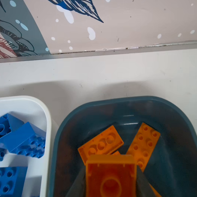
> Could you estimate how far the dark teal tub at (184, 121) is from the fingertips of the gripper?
10.9 centimeters
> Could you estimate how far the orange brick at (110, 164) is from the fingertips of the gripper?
2.6 centimeters
